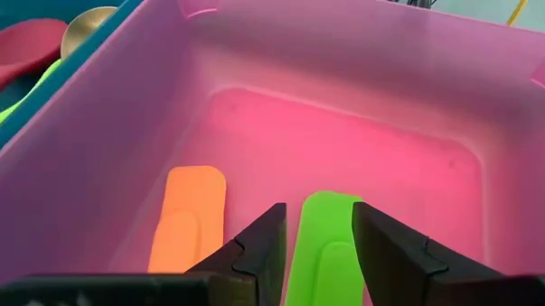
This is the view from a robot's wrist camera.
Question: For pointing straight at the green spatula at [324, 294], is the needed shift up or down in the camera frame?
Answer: down

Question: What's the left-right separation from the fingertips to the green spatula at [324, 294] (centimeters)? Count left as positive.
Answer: -0.4

